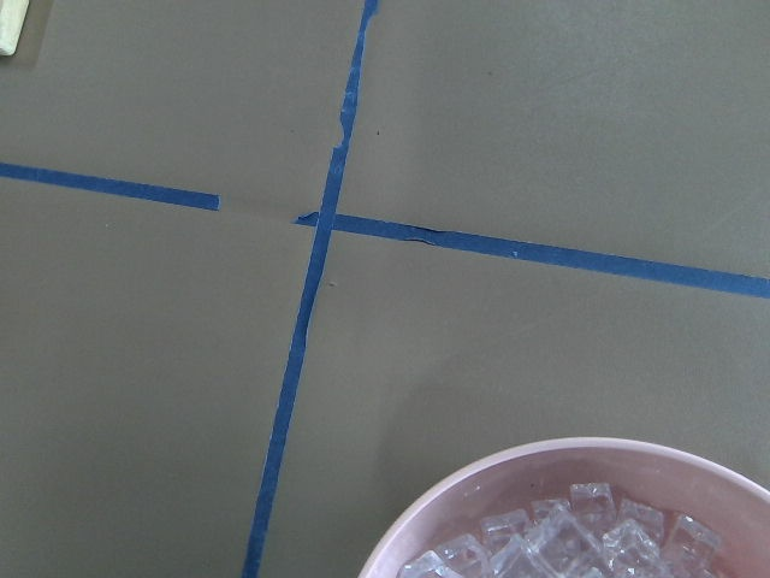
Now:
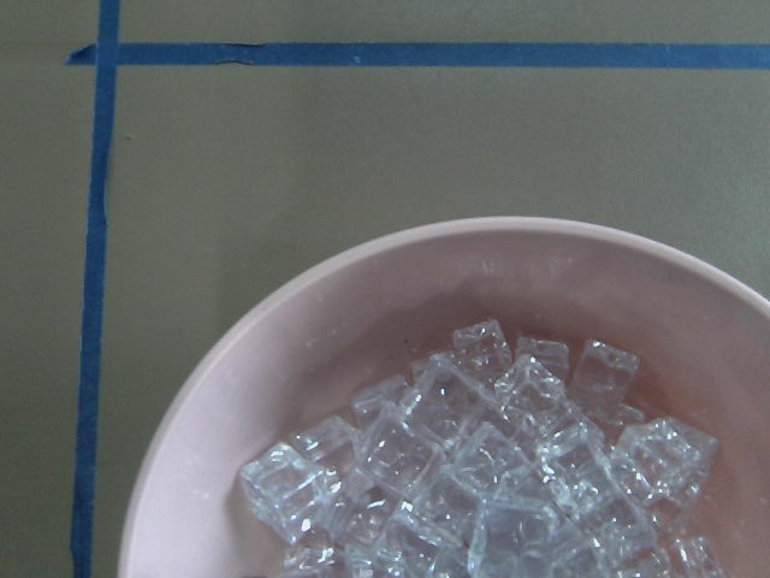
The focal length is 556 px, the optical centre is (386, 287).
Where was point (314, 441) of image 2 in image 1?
[452, 552]
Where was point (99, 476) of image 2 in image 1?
[268, 541]
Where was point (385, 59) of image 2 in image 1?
[537, 257]
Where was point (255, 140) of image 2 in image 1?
[428, 302]
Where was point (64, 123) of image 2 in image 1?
[286, 266]
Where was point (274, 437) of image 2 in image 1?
[424, 545]
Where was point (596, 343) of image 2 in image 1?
[686, 518]
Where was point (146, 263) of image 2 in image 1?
[330, 381]
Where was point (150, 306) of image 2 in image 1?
[329, 415]
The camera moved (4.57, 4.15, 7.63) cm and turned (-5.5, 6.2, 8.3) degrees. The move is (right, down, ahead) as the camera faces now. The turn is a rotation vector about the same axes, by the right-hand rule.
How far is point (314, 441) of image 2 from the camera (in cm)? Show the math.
Same point in image 1: (452, 552)
Lens distortion: small
Corrected for the turn = (452, 552) rotated by (5.5, -6.2, -8.3) degrees = (422, 480)
Shift in x = 422 − 314 = 108 px
Pixels from centre = 422 − 386 = 36 px
Depth = (focal length × move right − pixels from centre × move ahead) ÷ shift = (556 × 4.57 − 36 × 7.63) ÷ 108 = (2540.92 − 274.68) ÷ 108 = 2266.24 ÷ 108 = 21.0 cm
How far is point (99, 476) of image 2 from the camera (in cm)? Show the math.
Same point in image 1: (268, 541)
Lens distortion: small
Corrected for the turn = (268, 541) rotated by (5.5, -6.2, -8.3) degrees = (244, 503)
Shift in x = 244 − 99 = 145 px
Pixels from centre = 244 − 386 = -142 px
Depth = (focal length × move right − pixels from centre × move ahead) ÷ shift = (556 × 4.57 − (-142) × 7.63) ÷ 145 = (2540.92 − (-1083.46)) ÷ 145 = 3624.38 ÷ 145 = 25.0 cm
